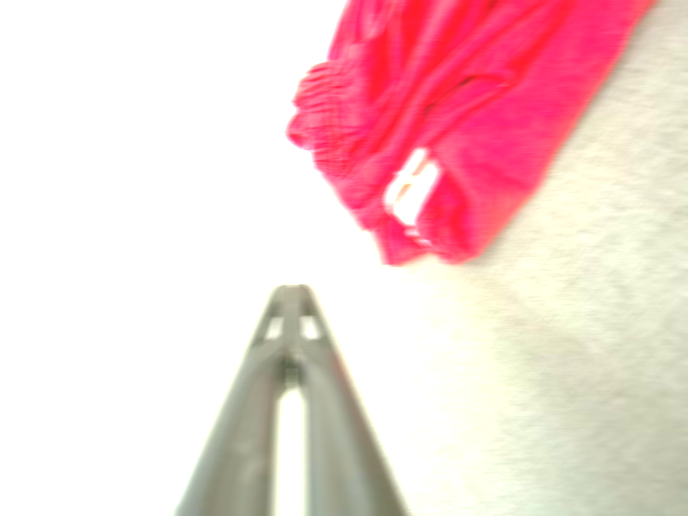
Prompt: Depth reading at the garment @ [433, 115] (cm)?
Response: 16.7

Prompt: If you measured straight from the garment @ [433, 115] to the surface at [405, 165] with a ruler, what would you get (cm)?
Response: 2.5

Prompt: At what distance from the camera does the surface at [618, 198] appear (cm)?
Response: 12.8

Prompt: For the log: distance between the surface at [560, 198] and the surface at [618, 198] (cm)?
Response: 2.0

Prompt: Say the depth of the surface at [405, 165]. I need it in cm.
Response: 17.4

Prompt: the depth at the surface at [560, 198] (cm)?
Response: 14.6

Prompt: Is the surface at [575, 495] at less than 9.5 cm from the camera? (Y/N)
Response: N

